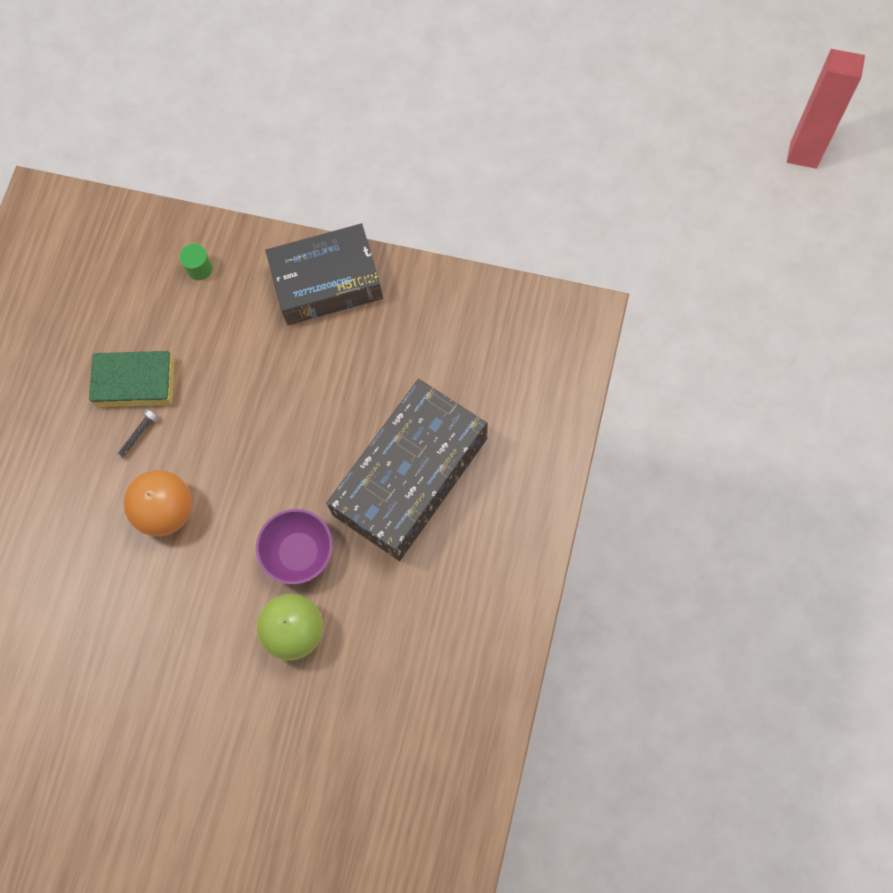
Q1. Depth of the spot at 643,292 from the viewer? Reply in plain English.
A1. The z-distance from the camera to the spot at 643,292 is 7.9 ft.

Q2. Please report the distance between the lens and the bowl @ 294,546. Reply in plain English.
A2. In camera coordinates, the bowl @ 294,546 has a depth of 4.4 ft.

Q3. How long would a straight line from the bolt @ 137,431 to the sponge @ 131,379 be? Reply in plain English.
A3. The distance of the bolt @ 137,431 from the sponge @ 131,379 is about 0.2 ft.

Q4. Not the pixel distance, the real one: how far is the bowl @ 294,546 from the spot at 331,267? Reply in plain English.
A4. As the crow flies, the bowl @ 294,546 to the spot at 331,267 is 1.1 ft.

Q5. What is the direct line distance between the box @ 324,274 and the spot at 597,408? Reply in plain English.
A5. The segment joining the box @ 324,274 and the spot at 597,408 has a length of 1.2 ft.

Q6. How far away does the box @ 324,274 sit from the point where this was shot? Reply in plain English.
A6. The depth at the box @ 324,274 is 4.6 ft.

